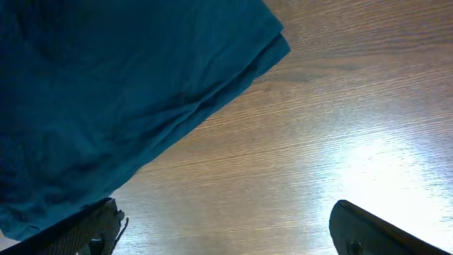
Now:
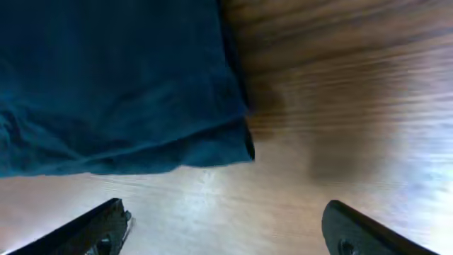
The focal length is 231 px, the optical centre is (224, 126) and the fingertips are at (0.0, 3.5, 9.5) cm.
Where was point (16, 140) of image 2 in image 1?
[34, 162]
